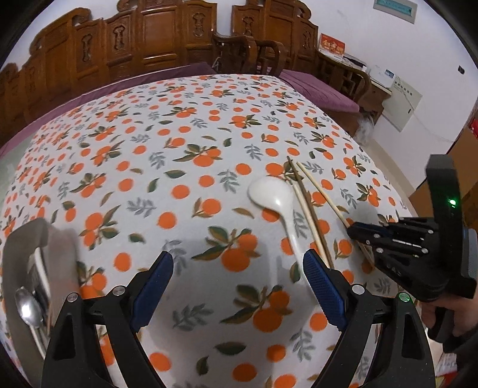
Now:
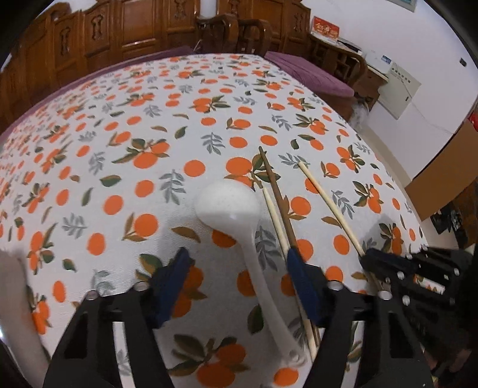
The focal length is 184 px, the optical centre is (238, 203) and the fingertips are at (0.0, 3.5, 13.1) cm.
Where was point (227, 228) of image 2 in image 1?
[273, 209]
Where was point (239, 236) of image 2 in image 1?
[282, 215]
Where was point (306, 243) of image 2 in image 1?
[324, 223]
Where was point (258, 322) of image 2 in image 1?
[297, 274]
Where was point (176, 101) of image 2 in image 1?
[217, 116]
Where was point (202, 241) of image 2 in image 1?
[255, 218]
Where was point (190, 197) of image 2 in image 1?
[243, 188]
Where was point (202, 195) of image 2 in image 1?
[253, 187]
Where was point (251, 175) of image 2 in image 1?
[284, 176]
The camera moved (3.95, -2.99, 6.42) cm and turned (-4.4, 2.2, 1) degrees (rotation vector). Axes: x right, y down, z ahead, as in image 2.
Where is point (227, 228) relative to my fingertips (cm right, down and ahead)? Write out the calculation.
Match in image 1: (273, 209)
Lens distortion: small
Without the rotation = (273, 209) rotated by (4.4, -2.2, -1) degrees = (266, 194)
Shift in x = 266 - 227 = 39 px
Pixels from centre = 266 - 238 = 28 px
Depth = (focal length * move right - pixels from centre * move ahead) / shift = (184 * 3.95 - 28 * 6.42) / 39 = (726.8 - 179.76) / 39 = 547.04 / 39 = 14.0 cm
Right of the camera = (x - centre x) * depth / focal length = (227 - 238) * 14.0 / 184 = -0.8 cm
Down from the camera = (y - centre y) * depth / focal length = (228 - 203) * 14.0 / 184 = 1.9 cm
From the fingertips = (right, down, depth) - fingertips = (-0.8, 1.9, 14.0) - (0.0, 3.5, 13.1) = (-0.8, -1.6, 0.9) cm
Between the fingers? maybe
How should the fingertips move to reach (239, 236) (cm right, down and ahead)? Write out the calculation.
Match in image 1: (282, 215)
Lens distortion: small
Without the rotation = (282, 215) rotated by (4.4, -2.2, -1) degrees = (275, 200)
Shift in x = 275 - 239 = 36 px
Pixels from centre = 275 - 238 = 37 px
Depth = (focal length * move right - pixels from centre * move ahead) / shift = (184 * 3.95 - 37 * 6.42) / 36 = (726.8 - 237.54) / 36 = 489.26 / 36 = 13.6 cm
Right of the camera = (x - centre x) * depth / focal length = (239 - 238) * 13.6 / 184 = 0.1 cm
Down from the camera = (y - centre y) * depth / focal length = (236 - 203) * 13.6 / 184 = 2.4 cm
From the fingertips = (right, down, depth) - fingertips = (0.1, 2.4, 13.6) - (0.0, 3.5, 13.1) = (0.1, -1.1, 0.5) cm
Between the fingers? maybe
